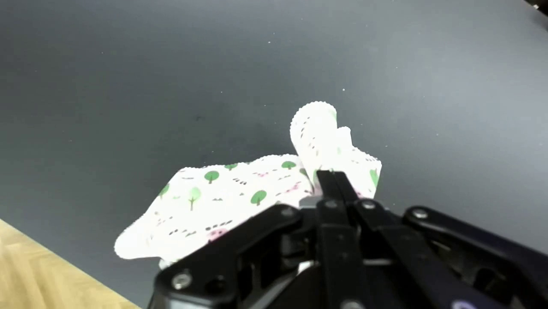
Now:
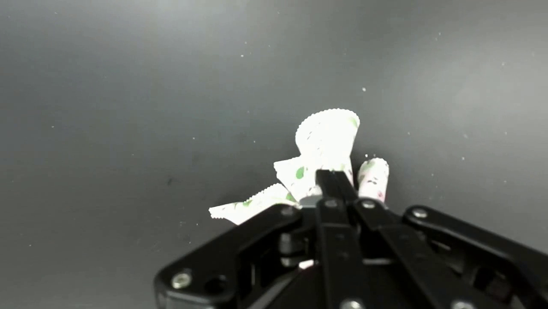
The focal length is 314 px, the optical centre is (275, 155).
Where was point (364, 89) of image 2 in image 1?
[344, 90]
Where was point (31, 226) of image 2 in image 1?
[72, 125]
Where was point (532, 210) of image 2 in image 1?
[411, 181]
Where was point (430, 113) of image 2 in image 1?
[376, 116]
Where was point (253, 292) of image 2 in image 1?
on the gripper
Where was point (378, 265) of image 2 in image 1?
on the gripper
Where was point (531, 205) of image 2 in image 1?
[411, 179]
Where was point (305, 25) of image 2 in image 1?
[317, 35]
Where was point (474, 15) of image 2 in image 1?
[418, 63]
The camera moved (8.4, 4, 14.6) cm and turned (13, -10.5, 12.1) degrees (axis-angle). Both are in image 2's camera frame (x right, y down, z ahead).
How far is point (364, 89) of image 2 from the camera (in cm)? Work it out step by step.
In image 1: (344, 90)
Lens distortion: small
With the camera's turn undone = (344, 90) rotated by (-13, 10.5, -12.1) degrees = (396, 141)
Shift in y = 141 − 89 = 52 px
Pixels from centre = 141 − 155 = -14 px
Depth = (focal length × move down − pixels from centre × move ahead) / shift = (314 × 4 − (-14) × 14.6) / 52 = (1256 − (-204.4)) / 52 = 1460.4 / 52 = 28.1 cm
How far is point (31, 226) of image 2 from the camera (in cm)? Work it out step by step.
In image 1: (72, 125)
Lens distortion: small
With the camera's turn undone = (72, 125) rotated by (-13, 10.5, -12.1) degrees = (148, 230)
Shift in x = 148 − 31 = 117 px
Pixels from centre = 148 − 275 = -127 px
Depth = (focal length × move right − pixels from centre × move ahead) / shift = (314 × 8.4 − (-127) × 14.6) / 117 = (2637.6 − (-1854.2)) / 117 = 4491.8 / 117 = 38.4 cm
